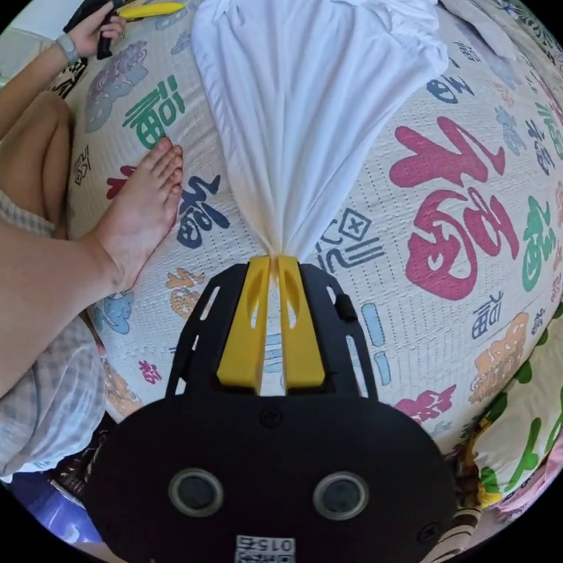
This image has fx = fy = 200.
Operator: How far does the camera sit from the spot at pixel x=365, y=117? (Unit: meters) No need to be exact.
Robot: About 0.14 m
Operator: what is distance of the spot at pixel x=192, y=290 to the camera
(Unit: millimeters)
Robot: About 218 mm
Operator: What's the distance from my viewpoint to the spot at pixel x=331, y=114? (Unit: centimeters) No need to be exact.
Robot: About 15 cm
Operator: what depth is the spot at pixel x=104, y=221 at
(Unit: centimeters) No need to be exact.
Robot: About 18 cm
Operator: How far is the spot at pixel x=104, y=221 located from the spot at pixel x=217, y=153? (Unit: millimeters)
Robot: About 162 mm
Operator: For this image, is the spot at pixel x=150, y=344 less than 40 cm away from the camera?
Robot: Yep
